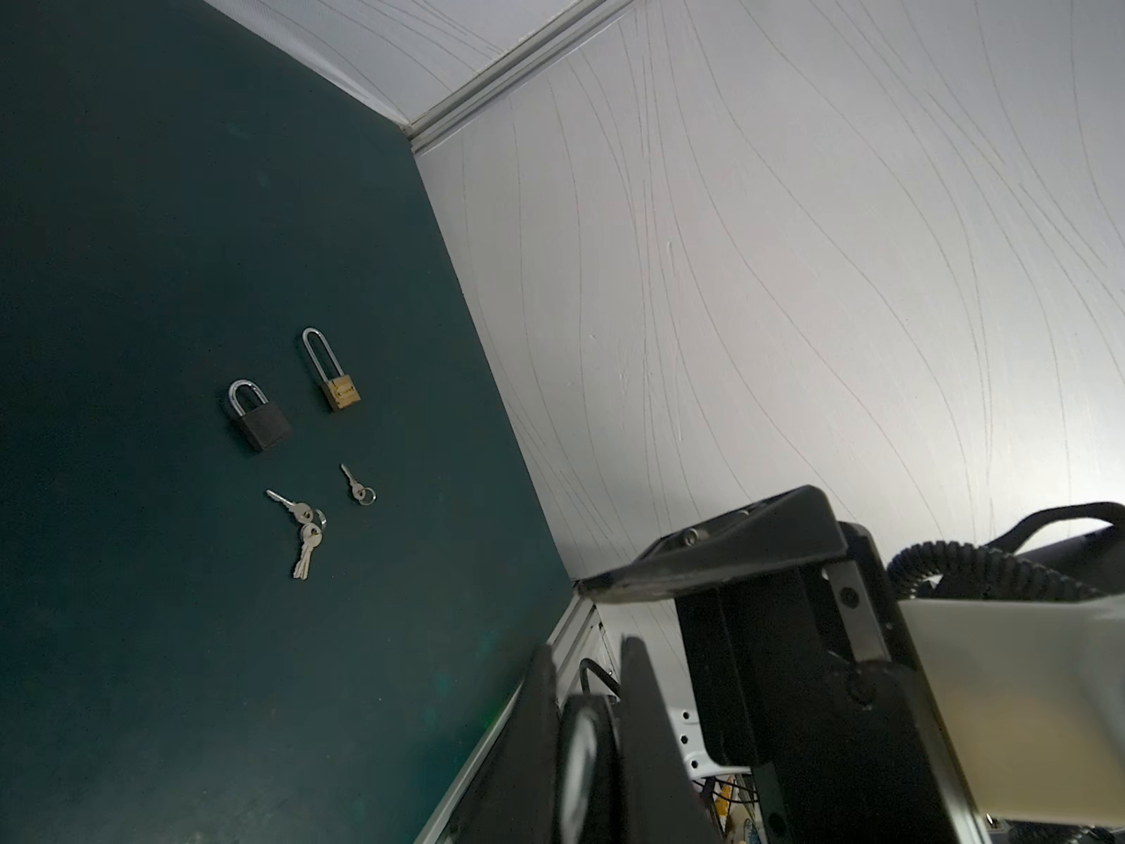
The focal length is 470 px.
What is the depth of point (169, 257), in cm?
34.1
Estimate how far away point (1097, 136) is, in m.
0.527
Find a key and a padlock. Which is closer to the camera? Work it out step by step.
Key: at (363, 494), depth ~ 42.6 cm
Padlock: at (264, 426), depth ~ 35.4 cm
Compare the depths: 35.4 < 42.6
Closer: padlock
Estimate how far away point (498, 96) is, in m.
0.729
